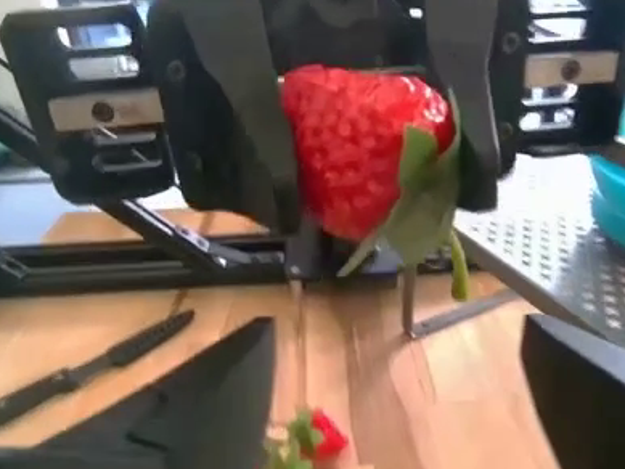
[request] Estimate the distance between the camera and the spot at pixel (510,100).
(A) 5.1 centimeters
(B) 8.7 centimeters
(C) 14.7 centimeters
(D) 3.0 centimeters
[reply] (C)
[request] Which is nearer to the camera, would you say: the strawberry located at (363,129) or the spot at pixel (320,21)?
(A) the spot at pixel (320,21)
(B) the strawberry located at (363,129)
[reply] (B)
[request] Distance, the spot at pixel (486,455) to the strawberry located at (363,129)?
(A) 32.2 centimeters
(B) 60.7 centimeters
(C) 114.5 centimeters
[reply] (A)
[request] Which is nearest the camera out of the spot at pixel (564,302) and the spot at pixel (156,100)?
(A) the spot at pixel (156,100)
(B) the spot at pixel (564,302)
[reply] (A)
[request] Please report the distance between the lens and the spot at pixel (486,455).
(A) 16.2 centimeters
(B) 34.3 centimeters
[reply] (B)
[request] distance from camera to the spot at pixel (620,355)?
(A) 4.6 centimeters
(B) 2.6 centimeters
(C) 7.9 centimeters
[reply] (C)
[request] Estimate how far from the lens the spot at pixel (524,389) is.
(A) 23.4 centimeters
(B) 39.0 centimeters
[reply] (B)
